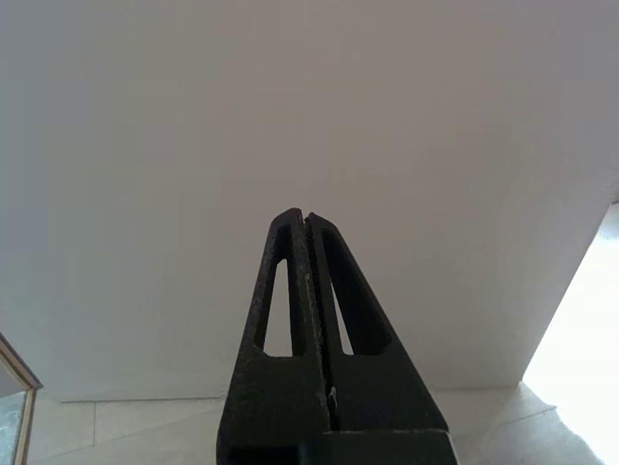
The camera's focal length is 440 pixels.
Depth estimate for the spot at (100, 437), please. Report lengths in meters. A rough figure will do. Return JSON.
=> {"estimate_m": 0.81}
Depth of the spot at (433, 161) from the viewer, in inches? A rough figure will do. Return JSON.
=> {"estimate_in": 21}
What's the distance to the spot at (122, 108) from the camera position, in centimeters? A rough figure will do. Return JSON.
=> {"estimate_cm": 45}
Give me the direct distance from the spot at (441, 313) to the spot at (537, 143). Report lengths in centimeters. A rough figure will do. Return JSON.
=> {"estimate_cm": 30}
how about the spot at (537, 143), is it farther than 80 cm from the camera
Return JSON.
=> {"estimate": false}
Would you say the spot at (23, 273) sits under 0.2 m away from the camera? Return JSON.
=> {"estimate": false}
